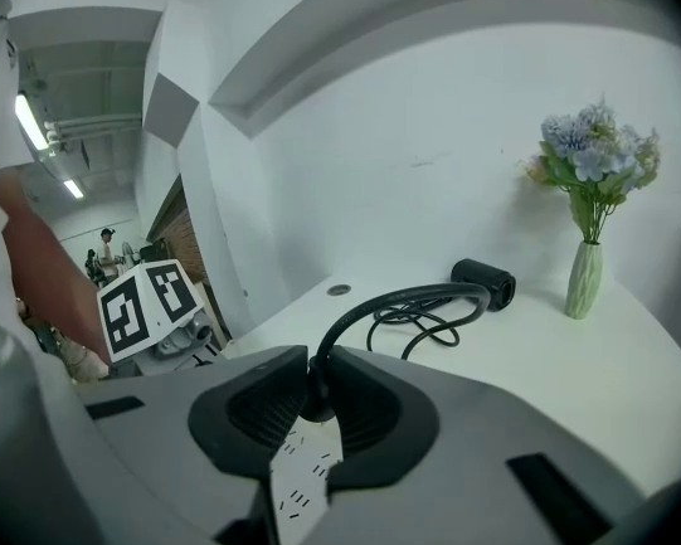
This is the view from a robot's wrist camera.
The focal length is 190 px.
[request] Assess if the point at (157, 243) is at a larger distance from the camera than the point at (402, 247).
[reply] Yes
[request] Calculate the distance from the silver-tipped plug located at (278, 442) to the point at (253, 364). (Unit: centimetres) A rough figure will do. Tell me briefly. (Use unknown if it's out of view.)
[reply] unknown
[request] Can you see the black plug?
[reply] Yes
